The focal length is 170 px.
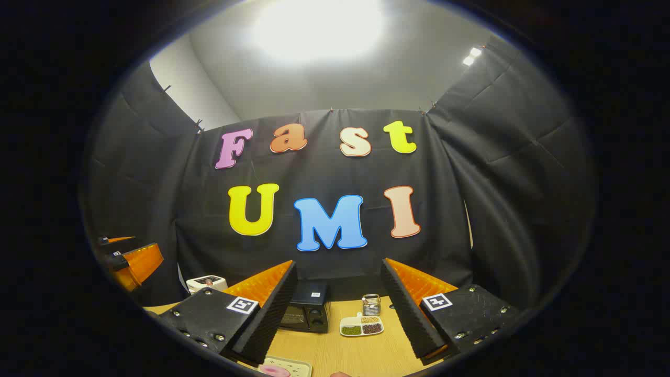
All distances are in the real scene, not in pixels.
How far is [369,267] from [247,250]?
2.095 ft

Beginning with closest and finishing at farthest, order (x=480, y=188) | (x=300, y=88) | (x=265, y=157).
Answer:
1. (x=480, y=188)
2. (x=265, y=157)
3. (x=300, y=88)

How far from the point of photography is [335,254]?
750 millimetres

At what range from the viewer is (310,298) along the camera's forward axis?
0.463 m

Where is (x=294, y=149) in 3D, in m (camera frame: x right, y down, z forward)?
(-0.240, -0.275, 0.909)

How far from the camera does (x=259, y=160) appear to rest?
89.9cm

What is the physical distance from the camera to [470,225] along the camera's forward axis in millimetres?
710

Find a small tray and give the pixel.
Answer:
(290,363)

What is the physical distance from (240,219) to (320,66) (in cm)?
225.1

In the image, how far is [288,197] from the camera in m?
0.831

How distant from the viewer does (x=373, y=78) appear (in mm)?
1838

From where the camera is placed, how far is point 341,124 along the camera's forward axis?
97.5 centimetres

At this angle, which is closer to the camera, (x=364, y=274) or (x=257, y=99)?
(x=364, y=274)

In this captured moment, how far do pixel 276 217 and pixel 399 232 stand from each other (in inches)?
24.58

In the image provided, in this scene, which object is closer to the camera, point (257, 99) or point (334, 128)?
point (334, 128)

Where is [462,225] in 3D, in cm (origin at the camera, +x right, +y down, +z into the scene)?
(71.7, 21.5, 73.4)

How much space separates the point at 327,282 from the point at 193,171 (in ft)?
4.054

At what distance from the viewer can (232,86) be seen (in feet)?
5.290
